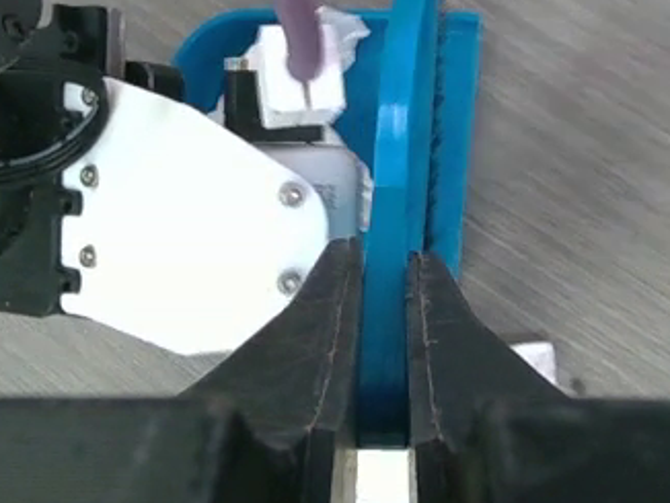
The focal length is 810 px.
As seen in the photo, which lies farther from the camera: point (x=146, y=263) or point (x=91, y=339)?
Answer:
Point (x=91, y=339).
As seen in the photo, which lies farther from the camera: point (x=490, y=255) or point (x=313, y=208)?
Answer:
Point (x=490, y=255).
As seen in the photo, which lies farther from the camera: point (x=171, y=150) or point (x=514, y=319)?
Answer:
Point (x=514, y=319).
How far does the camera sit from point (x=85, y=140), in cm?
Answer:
19.6cm.
